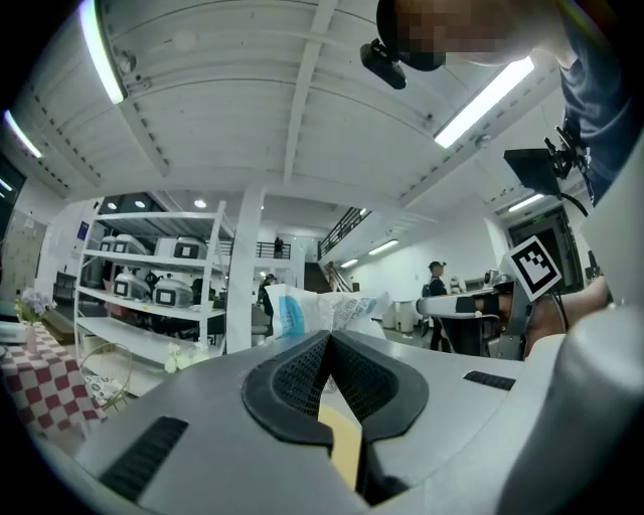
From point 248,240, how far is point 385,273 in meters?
4.074

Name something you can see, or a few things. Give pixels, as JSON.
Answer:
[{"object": "bag", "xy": [328, 309]}]

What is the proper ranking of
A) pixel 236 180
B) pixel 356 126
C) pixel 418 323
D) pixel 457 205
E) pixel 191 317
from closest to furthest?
1. pixel 191 317
2. pixel 356 126
3. pixel 236 180
4. pixel 457 205
5. pixel 418 323

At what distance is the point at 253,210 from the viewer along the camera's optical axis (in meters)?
1.715

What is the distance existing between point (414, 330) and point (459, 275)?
157.6 cm

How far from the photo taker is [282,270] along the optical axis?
6855mm

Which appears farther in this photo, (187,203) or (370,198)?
(187,203)

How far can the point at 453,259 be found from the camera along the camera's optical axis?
2575mm

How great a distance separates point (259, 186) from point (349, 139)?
1.264 metres

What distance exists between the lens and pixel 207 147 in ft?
4.387

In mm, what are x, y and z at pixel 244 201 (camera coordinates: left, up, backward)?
(997, 684, -1665)

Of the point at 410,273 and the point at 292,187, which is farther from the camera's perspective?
the point at 410,273

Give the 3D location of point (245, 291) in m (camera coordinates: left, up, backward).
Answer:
(0.866, -0.361, -1.501)

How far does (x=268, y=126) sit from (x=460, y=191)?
3.116 m

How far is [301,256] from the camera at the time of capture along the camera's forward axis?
3798 mm

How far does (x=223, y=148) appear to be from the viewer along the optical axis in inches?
55.81

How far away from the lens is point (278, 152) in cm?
161.6

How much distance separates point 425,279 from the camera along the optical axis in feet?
10.559
